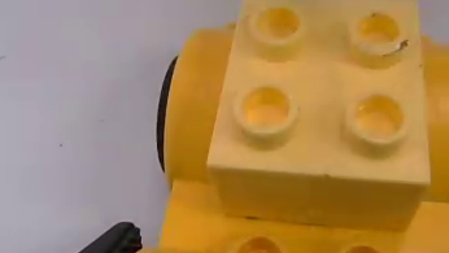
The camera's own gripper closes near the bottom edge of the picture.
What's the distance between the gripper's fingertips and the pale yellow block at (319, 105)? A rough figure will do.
0.03 metres
